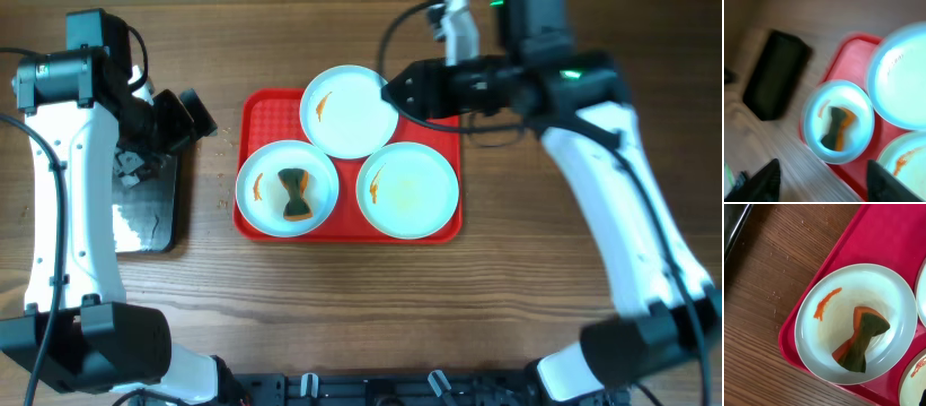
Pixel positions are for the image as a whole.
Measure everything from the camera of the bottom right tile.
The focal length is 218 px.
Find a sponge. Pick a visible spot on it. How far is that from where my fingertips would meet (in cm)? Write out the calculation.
Where the fingertips would meet: pixel (810, 402), depth ~ 9.5 cm
Sponge: pixel (860, 334), depth ~ 31.2 cm
Ahead = object depth - fingertip depth = 31.2 - 9.5 = 21.7 cm
Right of the fingertips ~ 7.0 cm
Down from the fingertips ~ -2.0 cm
Total distance = sqrt(ahead**2 + right**2 + down**2) = sqrt(21.7**2 + 7.0**2 + (-2.0)**2) = 22.9 cm
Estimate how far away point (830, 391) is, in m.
0.365
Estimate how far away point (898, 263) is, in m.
0.307
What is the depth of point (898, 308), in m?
0.331
